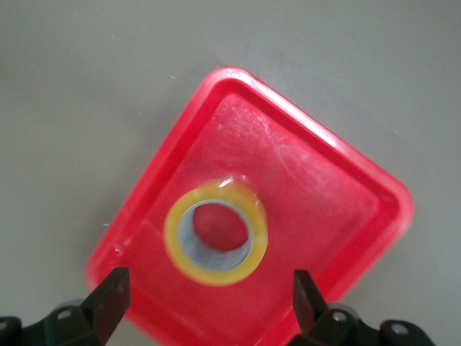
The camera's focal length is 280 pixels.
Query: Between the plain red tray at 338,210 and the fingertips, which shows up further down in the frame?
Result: The fingertips are further down in the frame.
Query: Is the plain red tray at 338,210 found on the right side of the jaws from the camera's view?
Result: Yes.
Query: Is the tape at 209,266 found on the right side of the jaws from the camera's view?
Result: No.
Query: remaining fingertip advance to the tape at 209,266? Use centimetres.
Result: Approximately 14 centimetres.
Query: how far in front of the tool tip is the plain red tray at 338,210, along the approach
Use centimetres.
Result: 15 centimetres in the pointing direction.
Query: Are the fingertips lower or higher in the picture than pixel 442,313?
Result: The fingertips are higher in the picture.
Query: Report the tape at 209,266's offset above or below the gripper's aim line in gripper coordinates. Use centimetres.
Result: It's 6 centimetres down in the gripper's frame.
